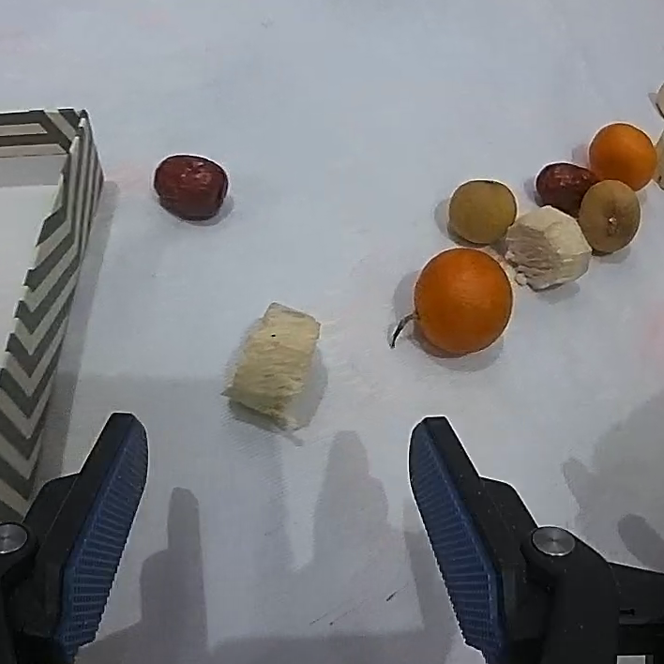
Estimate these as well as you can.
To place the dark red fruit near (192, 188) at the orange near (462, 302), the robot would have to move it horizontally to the right in the image.
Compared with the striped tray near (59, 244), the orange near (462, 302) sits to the right in the photo.
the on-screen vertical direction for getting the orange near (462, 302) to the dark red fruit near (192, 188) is up
